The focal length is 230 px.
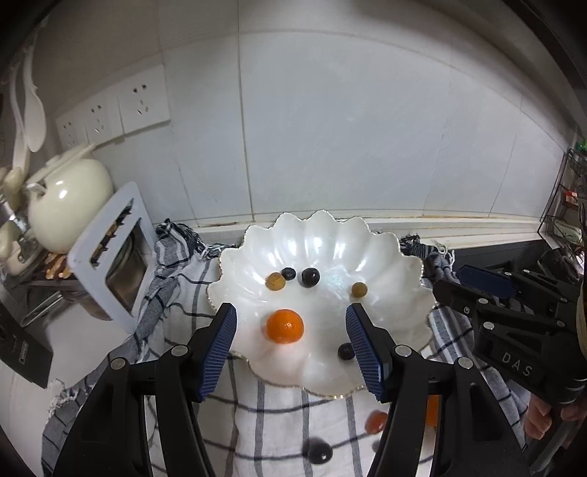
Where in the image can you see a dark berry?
(319, 451)

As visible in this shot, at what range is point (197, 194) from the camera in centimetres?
34.6

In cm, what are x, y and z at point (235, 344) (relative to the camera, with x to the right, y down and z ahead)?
(-5.7, 9.8, 21.3)

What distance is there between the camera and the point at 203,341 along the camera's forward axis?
0.084m

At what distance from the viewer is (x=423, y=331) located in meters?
0.215

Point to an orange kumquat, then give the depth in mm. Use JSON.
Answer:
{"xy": [285, 326], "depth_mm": 247}

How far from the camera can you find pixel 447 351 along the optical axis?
22.7 centimetres

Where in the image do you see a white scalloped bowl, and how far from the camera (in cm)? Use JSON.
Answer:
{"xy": [367, 242], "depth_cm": 35.4}

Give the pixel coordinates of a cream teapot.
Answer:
[70,198]

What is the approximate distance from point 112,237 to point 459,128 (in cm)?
59.1

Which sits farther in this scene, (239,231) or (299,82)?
(239,231)

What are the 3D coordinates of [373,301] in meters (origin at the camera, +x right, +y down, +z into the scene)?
(0.121, 0.077, 0.310)

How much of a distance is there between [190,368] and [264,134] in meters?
0.307

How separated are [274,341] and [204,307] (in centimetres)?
12.9

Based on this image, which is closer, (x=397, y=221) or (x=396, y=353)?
(x=396, y=353)

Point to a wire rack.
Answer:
(565, 205)

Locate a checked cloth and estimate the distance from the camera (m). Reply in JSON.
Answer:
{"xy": [279, 415], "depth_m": 0.203}

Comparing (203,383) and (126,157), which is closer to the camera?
(203,383)

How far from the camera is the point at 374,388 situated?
0.069m

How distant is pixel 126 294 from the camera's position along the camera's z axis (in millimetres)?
272

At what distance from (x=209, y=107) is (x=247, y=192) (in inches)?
5.97

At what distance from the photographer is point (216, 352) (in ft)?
0.274

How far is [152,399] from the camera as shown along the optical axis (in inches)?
7.72
